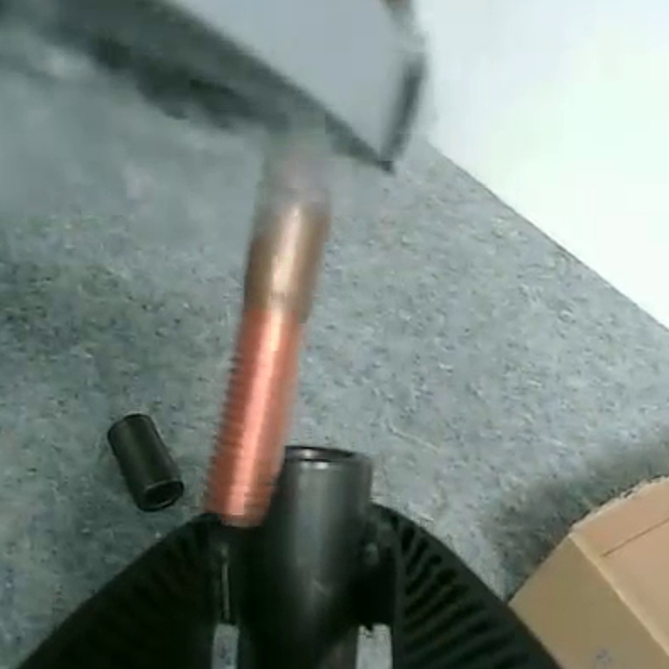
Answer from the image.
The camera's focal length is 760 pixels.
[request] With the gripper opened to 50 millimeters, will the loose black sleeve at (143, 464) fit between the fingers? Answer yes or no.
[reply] Yes.
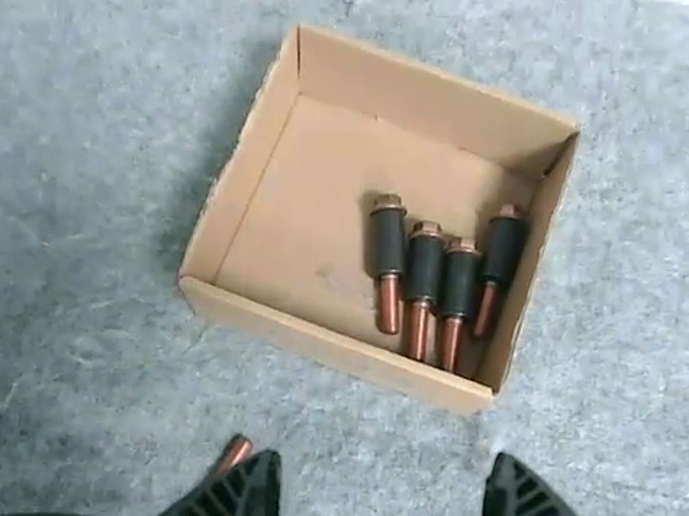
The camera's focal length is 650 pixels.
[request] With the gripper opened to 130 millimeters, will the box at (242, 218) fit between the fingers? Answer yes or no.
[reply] No.
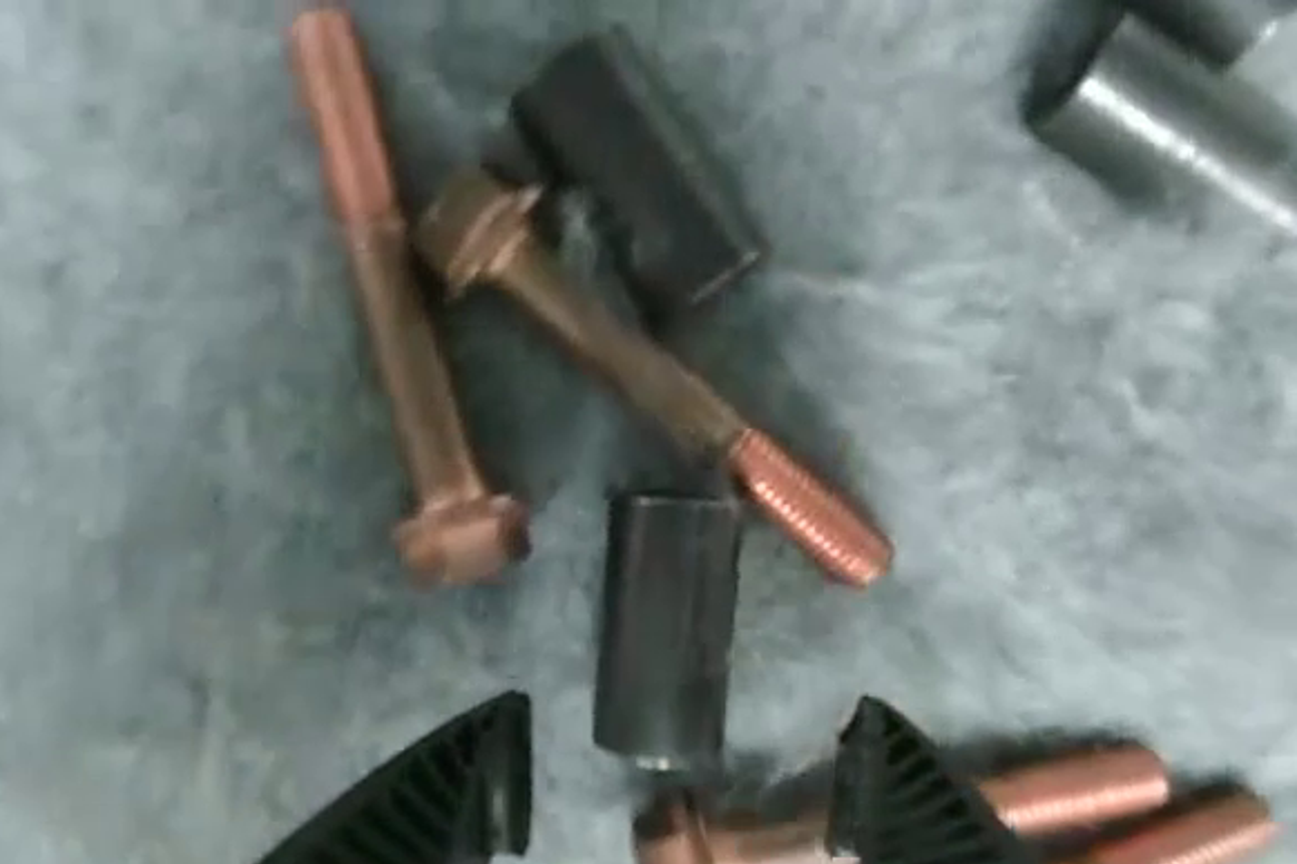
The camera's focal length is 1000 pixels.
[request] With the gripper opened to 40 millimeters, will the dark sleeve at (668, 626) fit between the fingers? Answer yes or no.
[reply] Yes.
